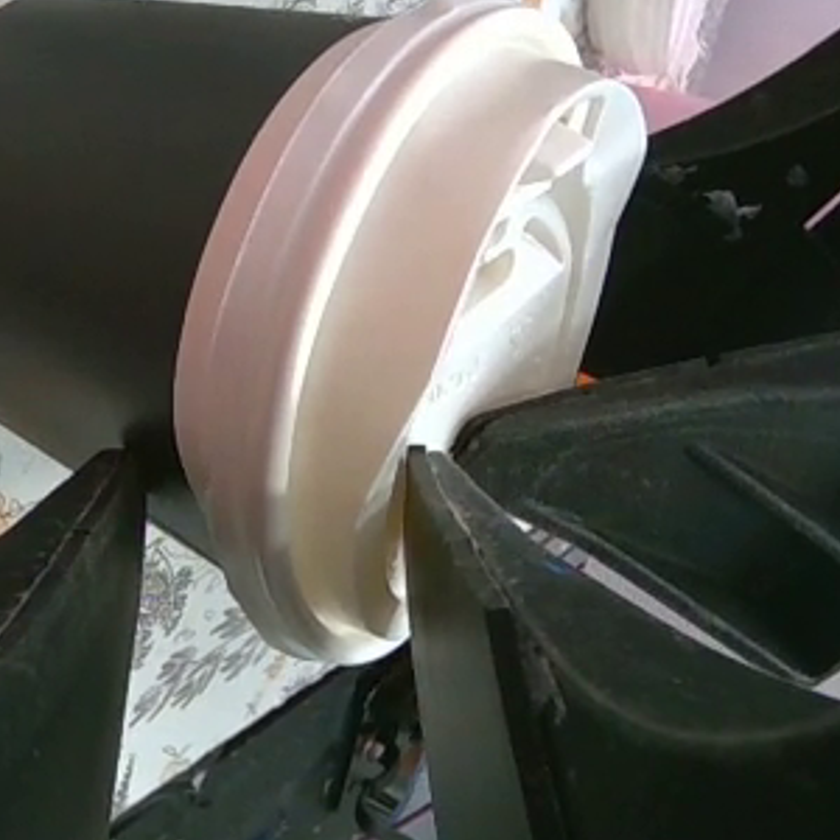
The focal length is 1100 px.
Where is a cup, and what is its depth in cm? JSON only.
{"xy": [245, 247], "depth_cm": 12.1}
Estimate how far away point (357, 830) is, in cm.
56.2
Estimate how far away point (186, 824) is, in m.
0.395
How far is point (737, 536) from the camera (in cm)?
17.6
